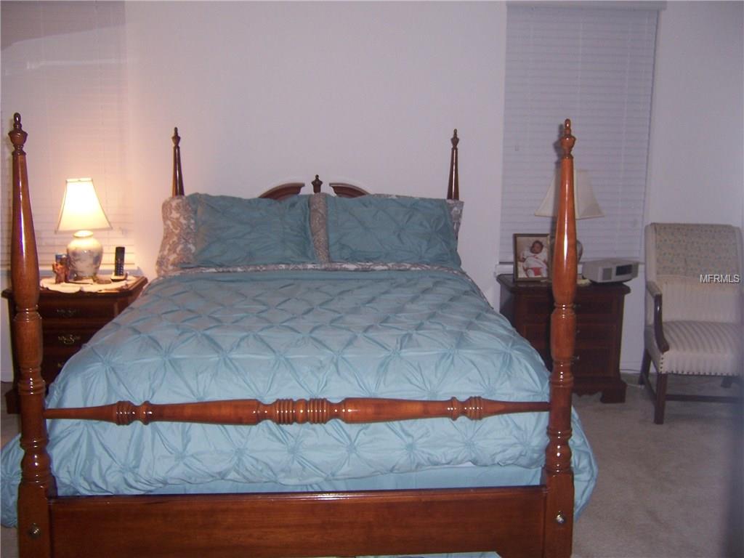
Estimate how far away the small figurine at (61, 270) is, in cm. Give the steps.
Endpoints: (60, 253), (61, 282)
Actual size: about 16.2 cm
Size in pixels = sqrt((61 - 60)^2 + (282 - 253)^2) = 29 px
Focal length: about 710 px
Depth = focal length * actual size / size in pixels = 710 * 16.2 / 29 = 396.6 cm
